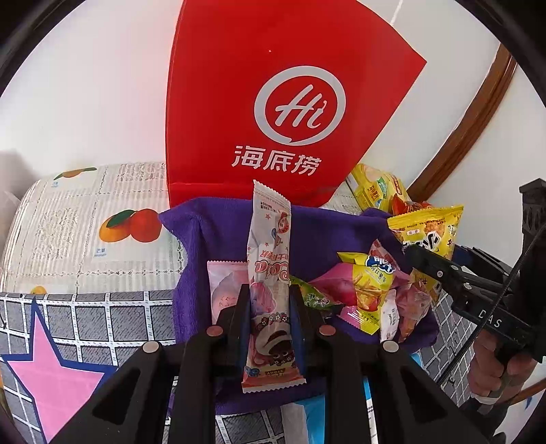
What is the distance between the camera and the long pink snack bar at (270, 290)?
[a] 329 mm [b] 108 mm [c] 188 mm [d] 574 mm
[b] 108 mm
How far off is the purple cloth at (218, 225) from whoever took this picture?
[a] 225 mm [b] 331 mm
[a] 225 mm
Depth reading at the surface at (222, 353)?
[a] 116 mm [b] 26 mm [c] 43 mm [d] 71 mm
[d] 71 mm
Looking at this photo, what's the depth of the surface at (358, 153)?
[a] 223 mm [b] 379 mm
[a] 223 mm
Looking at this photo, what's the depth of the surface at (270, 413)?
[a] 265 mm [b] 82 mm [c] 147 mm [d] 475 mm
[c] 147 mm
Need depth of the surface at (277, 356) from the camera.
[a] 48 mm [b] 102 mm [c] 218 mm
[b] 102 mm
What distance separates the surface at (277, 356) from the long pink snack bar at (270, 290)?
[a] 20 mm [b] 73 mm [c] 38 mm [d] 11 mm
[c] 38 mm
